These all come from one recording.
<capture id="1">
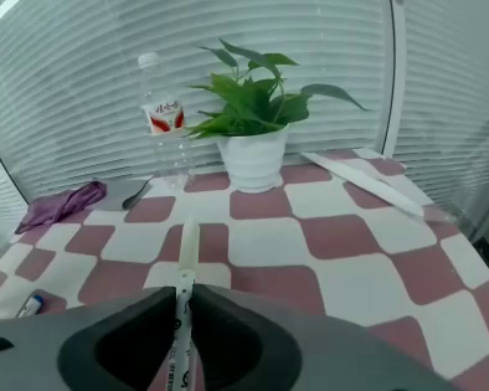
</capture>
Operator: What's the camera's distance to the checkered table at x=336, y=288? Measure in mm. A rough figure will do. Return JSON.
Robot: {"value_mm": 169}
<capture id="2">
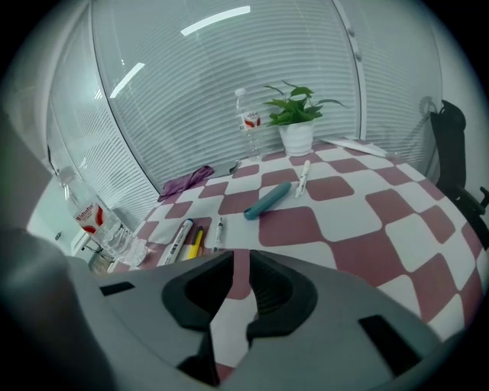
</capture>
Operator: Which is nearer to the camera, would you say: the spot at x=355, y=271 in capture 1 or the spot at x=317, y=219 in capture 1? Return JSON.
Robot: {"value": "spot at x=355, y=271 in capture 1"}
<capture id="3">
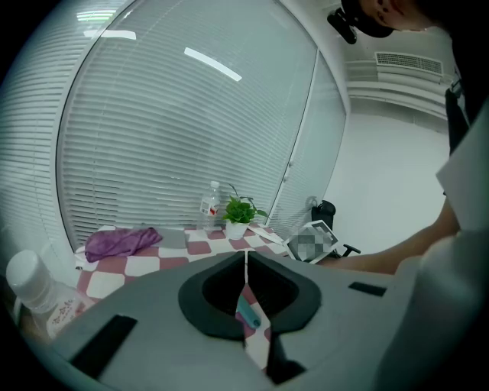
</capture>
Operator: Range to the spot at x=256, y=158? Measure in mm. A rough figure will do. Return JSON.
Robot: {"value_mm": 580}
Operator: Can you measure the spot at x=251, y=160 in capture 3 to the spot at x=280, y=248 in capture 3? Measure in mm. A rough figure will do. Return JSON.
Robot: {"value_mm": 468}
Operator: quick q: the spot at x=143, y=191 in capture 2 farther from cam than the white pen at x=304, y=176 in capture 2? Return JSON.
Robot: {"value": true}
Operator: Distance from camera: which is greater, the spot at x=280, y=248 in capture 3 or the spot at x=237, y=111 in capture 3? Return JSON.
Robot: {"value": "spot at x=280, y=248 in capture 3"}
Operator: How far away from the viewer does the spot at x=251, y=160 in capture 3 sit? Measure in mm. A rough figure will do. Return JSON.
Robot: {"value_mm": 569}
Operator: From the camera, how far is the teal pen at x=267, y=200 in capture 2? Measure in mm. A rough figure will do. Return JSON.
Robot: {"value_mm": 188}
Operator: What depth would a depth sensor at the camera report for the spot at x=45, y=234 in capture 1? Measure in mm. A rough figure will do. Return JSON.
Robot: {"value_mm": 225}
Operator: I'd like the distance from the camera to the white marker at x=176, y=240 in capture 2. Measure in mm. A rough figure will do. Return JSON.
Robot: {"value_mm": 180}
